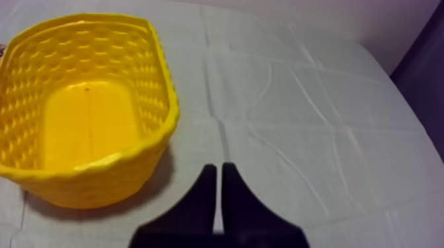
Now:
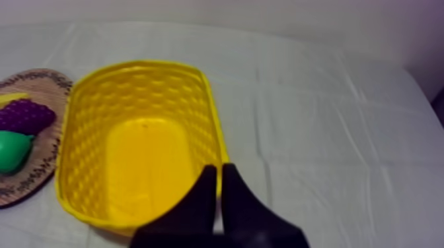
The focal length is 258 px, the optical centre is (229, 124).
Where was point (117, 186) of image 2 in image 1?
[56, 153]
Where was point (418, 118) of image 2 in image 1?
[378, 87]
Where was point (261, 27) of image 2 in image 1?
[211, 0]
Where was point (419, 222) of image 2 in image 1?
[394, 184]
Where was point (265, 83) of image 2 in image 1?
[216, 48]
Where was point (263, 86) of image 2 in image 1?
[214, 51]
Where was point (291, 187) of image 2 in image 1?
[250, 148]
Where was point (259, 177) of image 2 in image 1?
[214, 137]
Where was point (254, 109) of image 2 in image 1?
[204, 72]
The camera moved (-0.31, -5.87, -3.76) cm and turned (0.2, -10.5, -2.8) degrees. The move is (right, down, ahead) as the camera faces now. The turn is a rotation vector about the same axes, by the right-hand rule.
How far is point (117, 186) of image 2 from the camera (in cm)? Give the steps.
Match in image 1: (56, 153)
Lens distortion: too large to triangulate
Depth by eye: about 32.3 cm
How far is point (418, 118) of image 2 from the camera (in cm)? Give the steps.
Match in image 1: (378, 87)
Lens distortion: too large to triangulate
Depth by eye: about 54.0 cm
